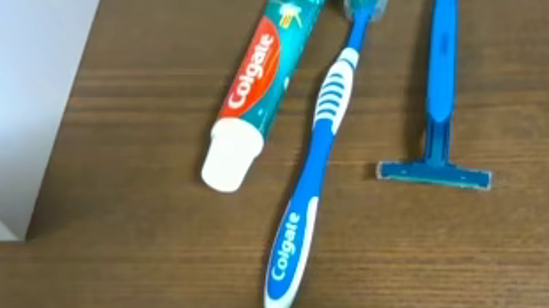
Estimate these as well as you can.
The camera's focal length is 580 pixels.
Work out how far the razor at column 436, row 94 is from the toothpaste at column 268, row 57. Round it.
0.07 m

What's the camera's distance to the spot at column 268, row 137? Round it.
0.25 m

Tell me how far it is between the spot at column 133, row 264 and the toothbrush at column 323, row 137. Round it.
0.09 m

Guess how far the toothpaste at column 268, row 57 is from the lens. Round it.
0.25 m

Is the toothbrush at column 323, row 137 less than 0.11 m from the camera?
No

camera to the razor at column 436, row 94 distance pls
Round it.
0.24 m

